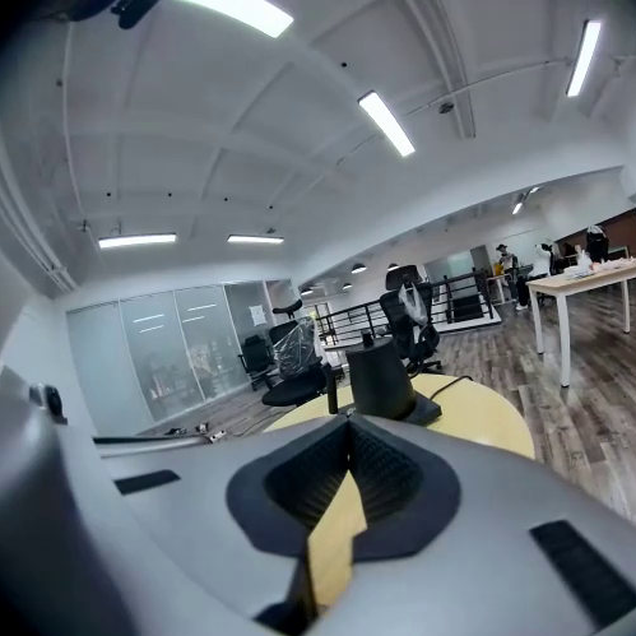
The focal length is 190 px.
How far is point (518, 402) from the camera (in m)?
1.079
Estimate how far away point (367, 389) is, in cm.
36.7
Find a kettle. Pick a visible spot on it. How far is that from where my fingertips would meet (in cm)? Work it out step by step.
Where the fingertips would meet: pixel (334, 411), depth ≈ 10.7 cm
Kettle: pixel (377, 376), depth ≈ 36.0 cm
Forward = object depth − fingertip depth = 36.0 − 10.7 = 25.3 cm
Right of the fingertips ≈ 6.8 cm
Down from the fingertips ≈ 5.5 cm
Distance = √(forward² + right² + down²) = √(25.3² + 6.8² + 5.5²) = 26.8 cm
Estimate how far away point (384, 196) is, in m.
3.575
